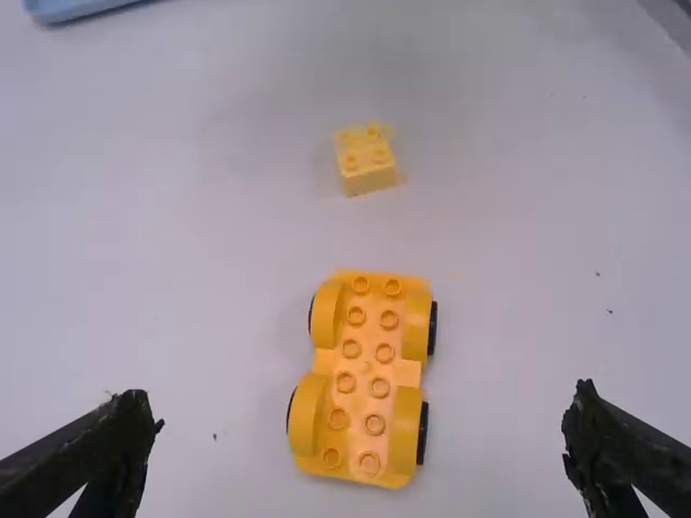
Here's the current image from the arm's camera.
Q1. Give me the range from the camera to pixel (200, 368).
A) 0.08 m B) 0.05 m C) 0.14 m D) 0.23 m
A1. D

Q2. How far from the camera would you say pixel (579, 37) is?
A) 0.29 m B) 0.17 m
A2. A

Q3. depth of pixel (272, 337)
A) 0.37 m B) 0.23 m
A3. B

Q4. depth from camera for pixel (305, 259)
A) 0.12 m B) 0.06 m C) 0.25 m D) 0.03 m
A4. C

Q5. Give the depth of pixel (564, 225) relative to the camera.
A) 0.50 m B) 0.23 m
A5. B

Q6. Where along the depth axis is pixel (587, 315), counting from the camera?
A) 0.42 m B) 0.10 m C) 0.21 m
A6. C

